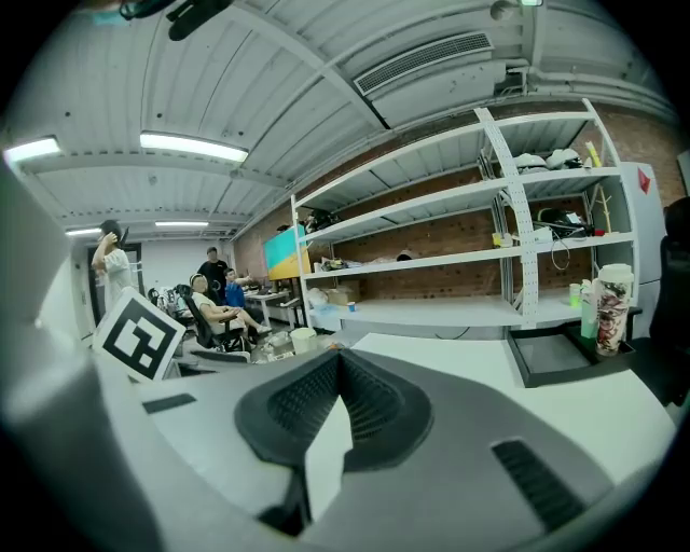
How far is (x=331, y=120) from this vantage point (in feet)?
5.103

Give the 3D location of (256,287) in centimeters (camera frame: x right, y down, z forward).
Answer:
(-211.6, 39.0, 361.6)

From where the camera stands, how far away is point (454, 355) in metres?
0.375

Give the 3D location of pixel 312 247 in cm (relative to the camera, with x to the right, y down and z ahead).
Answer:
(-52.2, -38.4, 258.9)

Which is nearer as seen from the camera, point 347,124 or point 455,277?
point 455,277

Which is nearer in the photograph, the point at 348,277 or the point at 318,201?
the point at 318,201

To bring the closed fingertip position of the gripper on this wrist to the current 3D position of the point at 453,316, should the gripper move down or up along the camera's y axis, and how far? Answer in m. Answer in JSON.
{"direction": "down", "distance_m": 0.266}

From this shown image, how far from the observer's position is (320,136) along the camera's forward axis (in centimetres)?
181.3

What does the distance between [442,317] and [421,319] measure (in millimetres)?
154

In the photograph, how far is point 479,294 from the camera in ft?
4.225

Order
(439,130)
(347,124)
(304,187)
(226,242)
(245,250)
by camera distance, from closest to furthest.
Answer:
(439,130)
(347,124)
(304,187)
(245,250)
(226,242)

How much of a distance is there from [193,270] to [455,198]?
6219 mm

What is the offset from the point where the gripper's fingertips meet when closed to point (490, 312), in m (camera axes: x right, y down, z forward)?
(1.025, 0.234, 0.790)

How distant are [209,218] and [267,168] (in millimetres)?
2174

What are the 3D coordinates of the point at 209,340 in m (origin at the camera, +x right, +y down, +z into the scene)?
(-1.562, 0.802, 1.488)

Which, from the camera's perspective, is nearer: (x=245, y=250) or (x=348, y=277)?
(x=348, y=277)

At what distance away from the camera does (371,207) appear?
186.1 cm

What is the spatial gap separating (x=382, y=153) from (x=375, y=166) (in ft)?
2.707

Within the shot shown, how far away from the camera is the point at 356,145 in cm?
172.3

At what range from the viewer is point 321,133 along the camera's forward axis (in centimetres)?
175.6

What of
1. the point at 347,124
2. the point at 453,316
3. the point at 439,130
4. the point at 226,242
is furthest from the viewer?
the point at 226,242

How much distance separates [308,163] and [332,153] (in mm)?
442

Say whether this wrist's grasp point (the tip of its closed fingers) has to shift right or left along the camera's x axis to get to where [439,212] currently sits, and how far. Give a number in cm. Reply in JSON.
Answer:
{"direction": "right", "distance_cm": 89.0}

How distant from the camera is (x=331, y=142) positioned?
197.3 cm

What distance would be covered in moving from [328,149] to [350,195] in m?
1.095

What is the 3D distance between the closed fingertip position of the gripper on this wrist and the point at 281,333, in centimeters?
245.6

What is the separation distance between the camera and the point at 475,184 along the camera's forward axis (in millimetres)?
752
